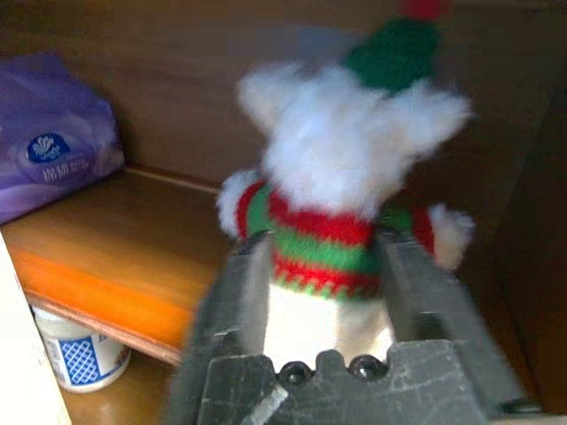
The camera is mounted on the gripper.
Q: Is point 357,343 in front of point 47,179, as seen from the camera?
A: Yes
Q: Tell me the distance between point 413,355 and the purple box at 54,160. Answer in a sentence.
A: It comes to 31.8 cm.
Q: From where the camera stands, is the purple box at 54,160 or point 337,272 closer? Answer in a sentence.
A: I'd say point 337,272.
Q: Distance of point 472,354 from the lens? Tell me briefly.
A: Close to 6.6 cm.
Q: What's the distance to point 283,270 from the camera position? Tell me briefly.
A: Roughly 11.8 cm.
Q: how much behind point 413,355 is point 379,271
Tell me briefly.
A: Roughly 4.7 cm farther from the camera.
